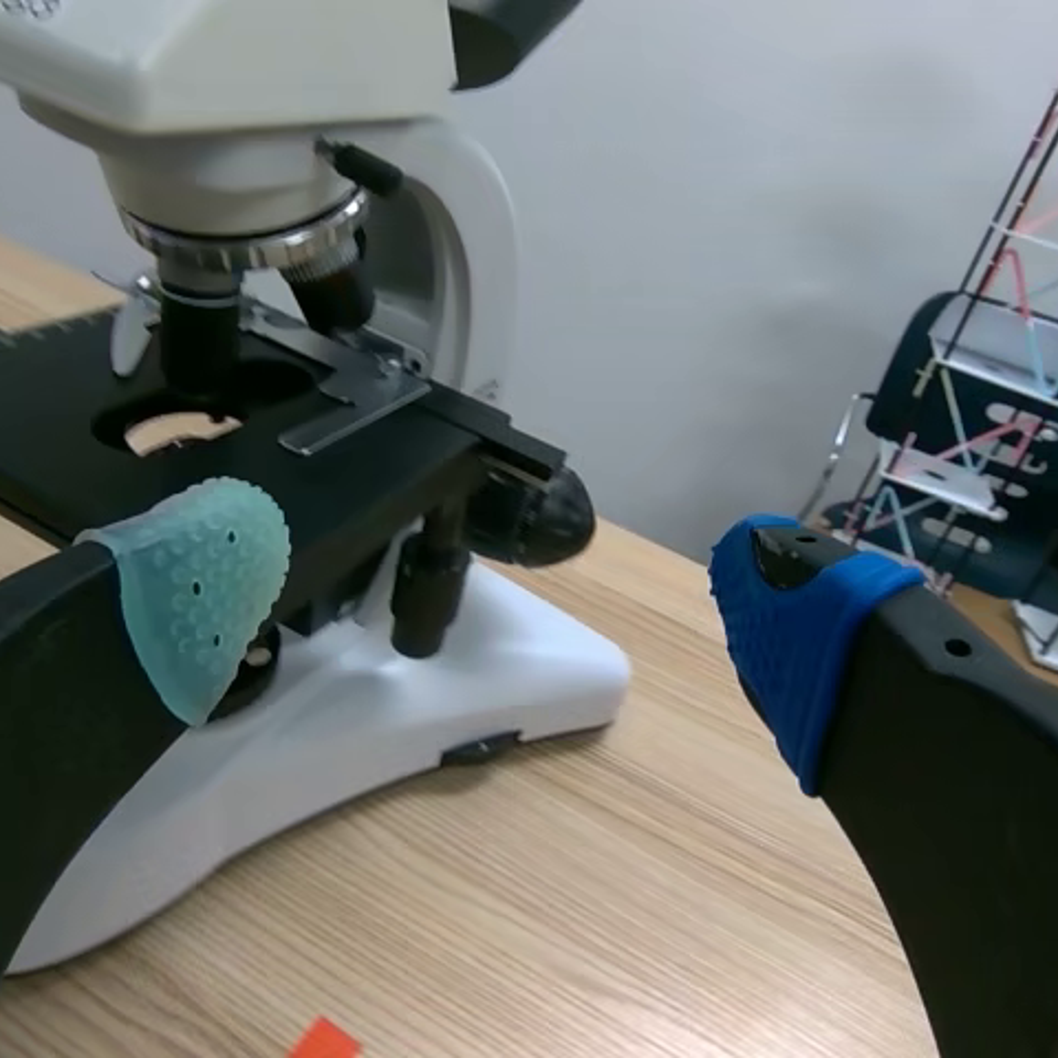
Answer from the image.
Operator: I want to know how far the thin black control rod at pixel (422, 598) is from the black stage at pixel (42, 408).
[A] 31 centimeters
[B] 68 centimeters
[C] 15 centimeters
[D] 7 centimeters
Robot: [C] 15 centimeters
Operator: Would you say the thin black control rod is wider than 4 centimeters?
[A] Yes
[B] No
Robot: [B] No
